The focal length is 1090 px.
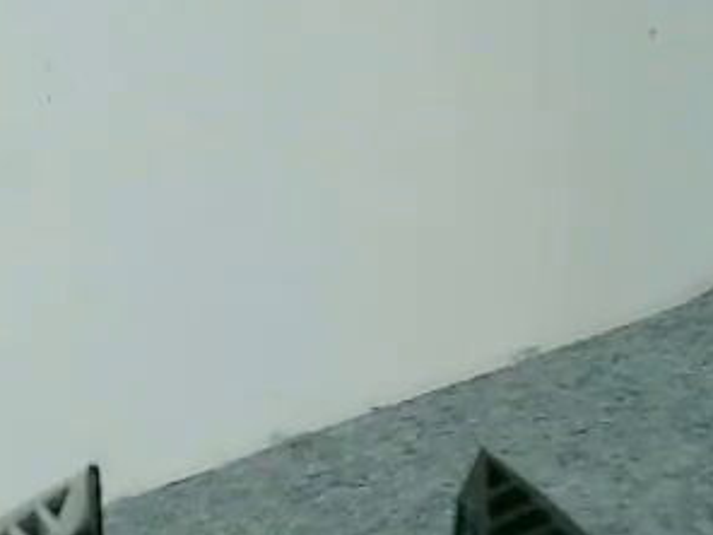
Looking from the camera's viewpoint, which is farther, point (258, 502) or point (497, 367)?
point (497, 367)

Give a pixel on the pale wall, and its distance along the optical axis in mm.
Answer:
(177, 37), 444 mm

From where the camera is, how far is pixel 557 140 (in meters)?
0.50

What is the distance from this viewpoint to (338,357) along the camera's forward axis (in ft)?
1.63

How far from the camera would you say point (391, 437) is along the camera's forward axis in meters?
0.48

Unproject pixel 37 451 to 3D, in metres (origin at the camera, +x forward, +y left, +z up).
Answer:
(0.467, 0.141, -0.082)

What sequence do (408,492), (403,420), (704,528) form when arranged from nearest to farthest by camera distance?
1. (704,528)
2. (408,492)
3. (403,420)

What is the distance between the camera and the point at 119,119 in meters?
0.44

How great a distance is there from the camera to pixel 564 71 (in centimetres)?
49.5

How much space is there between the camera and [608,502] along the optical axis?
39.9cm

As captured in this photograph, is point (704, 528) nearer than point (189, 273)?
Yes

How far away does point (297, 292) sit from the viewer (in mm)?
485

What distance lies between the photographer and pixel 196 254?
46.8 cm

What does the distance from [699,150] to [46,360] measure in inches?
12.22

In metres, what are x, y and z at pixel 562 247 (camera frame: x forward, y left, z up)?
(0.516, -0.094, 0.009)

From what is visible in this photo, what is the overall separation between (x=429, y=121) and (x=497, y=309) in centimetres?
9.5

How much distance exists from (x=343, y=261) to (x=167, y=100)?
0.11 meters

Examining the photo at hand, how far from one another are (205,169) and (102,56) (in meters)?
0.06
